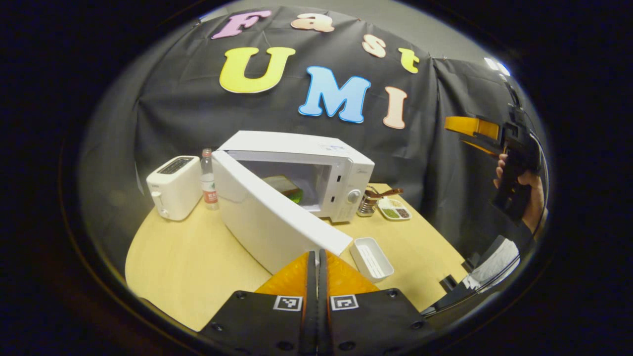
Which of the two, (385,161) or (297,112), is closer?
(297,112)

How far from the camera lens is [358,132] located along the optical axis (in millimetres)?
814

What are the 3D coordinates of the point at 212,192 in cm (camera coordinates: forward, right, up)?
(45.9, -35.8, -4.5)

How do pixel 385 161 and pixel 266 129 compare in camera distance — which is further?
pixel 385 161

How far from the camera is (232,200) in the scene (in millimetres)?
273

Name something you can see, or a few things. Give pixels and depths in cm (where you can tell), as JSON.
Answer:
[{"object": "round table", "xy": [188, 267]}, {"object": "microwave", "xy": [296, 183], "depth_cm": 62.9}]

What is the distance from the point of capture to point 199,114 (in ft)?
1.67

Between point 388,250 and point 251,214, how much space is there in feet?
1.53

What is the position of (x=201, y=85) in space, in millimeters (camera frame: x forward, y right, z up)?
(441, -525, 497)

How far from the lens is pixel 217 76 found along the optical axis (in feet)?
1.48

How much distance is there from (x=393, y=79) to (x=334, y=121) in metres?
0.53

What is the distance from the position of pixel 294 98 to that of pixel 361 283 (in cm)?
78.0

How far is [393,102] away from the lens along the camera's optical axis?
0.76 metres

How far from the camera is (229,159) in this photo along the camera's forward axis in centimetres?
28.7

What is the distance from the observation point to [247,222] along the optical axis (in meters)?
0.25

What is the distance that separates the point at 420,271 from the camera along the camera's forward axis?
13.95 inches

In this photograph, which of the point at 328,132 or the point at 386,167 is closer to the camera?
the point at 328,132

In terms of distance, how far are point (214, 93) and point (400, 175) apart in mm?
1198
